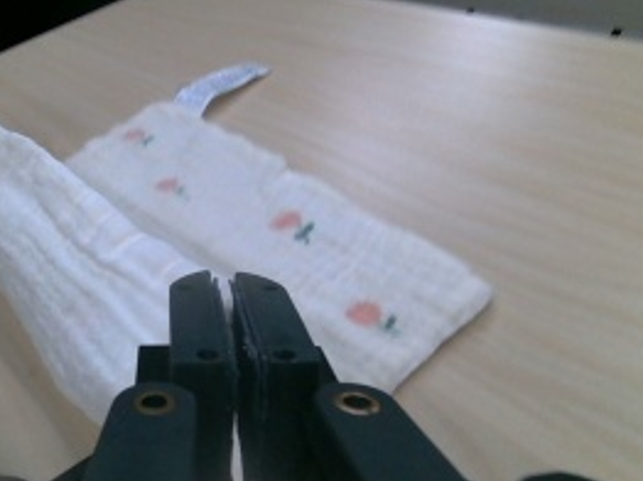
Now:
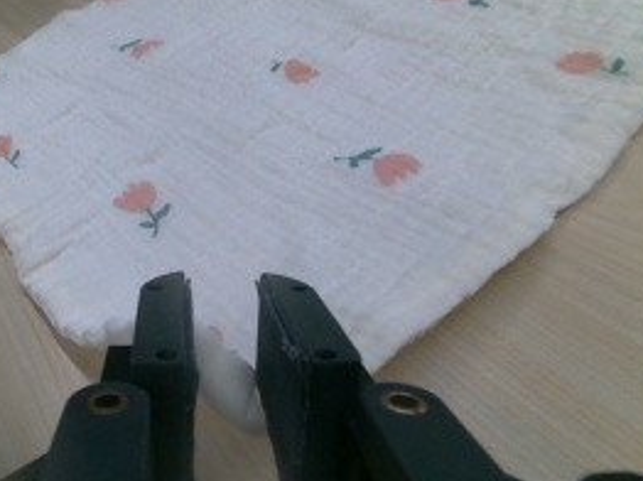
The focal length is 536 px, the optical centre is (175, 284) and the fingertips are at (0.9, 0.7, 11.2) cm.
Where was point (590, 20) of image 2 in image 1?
[383, 269]
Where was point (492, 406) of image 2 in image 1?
out of view
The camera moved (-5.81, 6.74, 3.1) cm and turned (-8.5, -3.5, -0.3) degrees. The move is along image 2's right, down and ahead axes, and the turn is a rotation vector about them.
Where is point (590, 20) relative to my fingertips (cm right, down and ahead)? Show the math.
In image 1: (383, 269)
Lens distortion: small
Corrected for the turn = (383, 269) rotated by (8.5, 3.5, 0.3) degrees = (426, 188)
Disparity in y = 188 − 20 = 168 px
Pixels from centre = 188 − 284 = -96 px
Depth = (focal length × move down − pixels from centre × move ahead) / disparity = (536 × 6.74 − (-96) × 3.1) / 168 = (3612.64 − (-297.6)) / 168 = 3910.24 / 168 = 23.3 cm
Right of the camera ≈ 18.2 cm
Down from the camera ≈ -11.6 cm
From the fingertips = (right, down, depth) − fingertips = (18.2, -11.6, 23.3) − (0.9, 0.7, 11.2) = (17.3, -12.3, 12.1) cm
Would the fingertips close on that exact spot? no
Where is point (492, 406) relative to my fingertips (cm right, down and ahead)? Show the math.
In image 1: out of view, so can't triangulate
Estimated depth ≈ 14.1 cm
Right of the camera = (x − centre x) × depth / focal length = (492 − 175) × 14.1 / 536 = 8.3 cm
Down from the camera = (y − centre y) × depth / focal length = (406 − 284) × 14.1 / 536 = 3.2 cm
From the fingertips = (right, down, depth) − fingertips = (8.3, 3.2, 14.1) − (0.9, 0.7, 11.2) = (7.4, 2.5, 2.9) cm
Would the fingertips close on that exact spot? no
